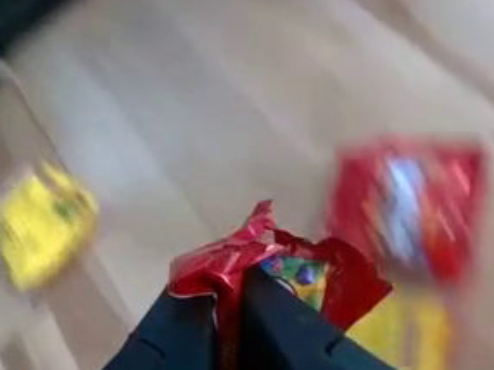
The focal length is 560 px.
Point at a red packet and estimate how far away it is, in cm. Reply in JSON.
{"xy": [410, 184], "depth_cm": 28.0}
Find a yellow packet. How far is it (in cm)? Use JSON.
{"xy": [45, 216], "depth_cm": 36.2}
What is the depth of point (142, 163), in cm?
36.5
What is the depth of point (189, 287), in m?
0.091
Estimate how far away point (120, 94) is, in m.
0.398
